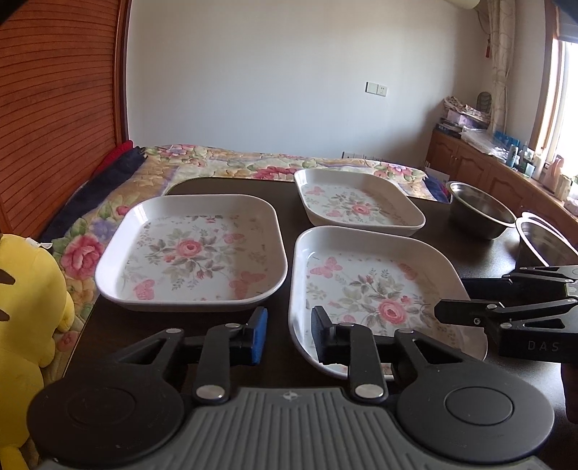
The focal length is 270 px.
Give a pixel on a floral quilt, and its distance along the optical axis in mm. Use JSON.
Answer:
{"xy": [217, 159], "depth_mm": 1174}

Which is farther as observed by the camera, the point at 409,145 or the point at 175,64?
the point at 409,145

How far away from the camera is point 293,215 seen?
0.31 m

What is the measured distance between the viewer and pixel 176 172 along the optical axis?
3.173 ft

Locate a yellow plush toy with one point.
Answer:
(29, 307)

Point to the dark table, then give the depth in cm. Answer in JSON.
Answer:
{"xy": [275, 195], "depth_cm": 34.4}

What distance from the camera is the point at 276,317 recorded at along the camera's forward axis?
190 millimetres

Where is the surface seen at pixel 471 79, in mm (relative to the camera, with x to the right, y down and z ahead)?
(1600, -1546, 1642)

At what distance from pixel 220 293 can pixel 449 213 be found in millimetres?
362

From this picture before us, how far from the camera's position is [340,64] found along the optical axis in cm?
164.1

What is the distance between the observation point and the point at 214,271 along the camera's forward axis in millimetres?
217

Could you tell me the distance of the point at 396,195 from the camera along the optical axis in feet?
1.17

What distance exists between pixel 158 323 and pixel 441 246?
1.025 ft

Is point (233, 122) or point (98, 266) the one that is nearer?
point (98, 266)

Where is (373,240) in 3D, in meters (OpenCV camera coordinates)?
(0.072, -0.011, 0.235)

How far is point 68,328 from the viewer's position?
0.39m

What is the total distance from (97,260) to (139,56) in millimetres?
1896

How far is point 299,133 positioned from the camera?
196.1cm

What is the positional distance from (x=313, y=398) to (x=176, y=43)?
7.364 ft

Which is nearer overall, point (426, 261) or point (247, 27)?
point (426, 261)
